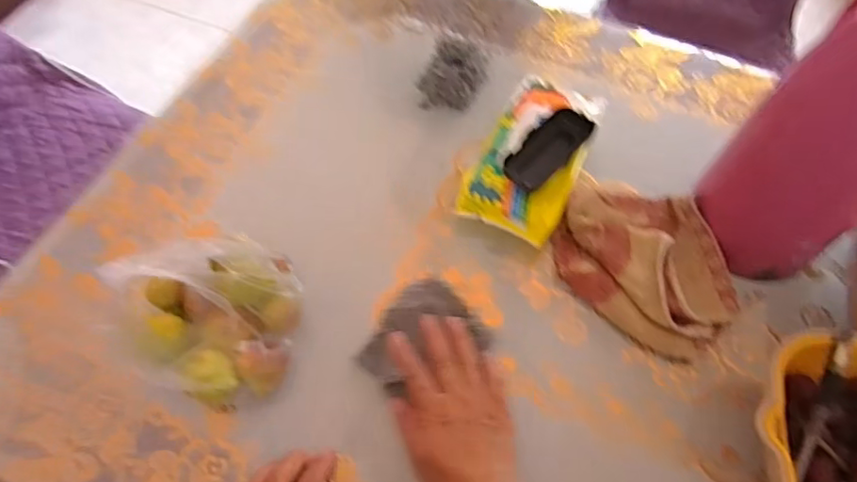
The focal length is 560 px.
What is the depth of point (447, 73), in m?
0.650
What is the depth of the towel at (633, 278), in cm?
57.7
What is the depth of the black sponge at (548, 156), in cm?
58.6
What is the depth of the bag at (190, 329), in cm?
47.5
